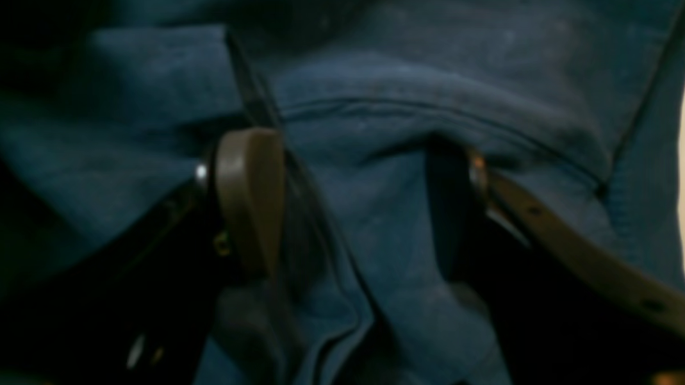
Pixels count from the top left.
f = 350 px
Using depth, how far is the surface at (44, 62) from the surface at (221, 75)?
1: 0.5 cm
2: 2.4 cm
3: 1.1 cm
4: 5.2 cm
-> 4
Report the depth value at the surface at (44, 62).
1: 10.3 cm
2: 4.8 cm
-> 1
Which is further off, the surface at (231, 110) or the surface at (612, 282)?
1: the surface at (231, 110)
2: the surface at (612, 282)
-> 1
